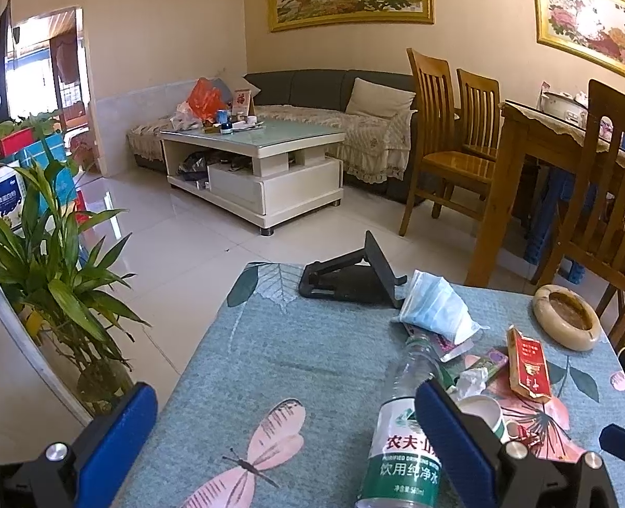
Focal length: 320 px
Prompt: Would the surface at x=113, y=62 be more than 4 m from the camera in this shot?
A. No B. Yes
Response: A.

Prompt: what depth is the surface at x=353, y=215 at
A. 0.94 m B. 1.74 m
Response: B.

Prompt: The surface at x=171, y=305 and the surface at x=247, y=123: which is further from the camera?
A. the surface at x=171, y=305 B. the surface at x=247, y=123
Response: B.

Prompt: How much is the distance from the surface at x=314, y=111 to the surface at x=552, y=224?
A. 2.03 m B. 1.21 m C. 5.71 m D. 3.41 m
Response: A.

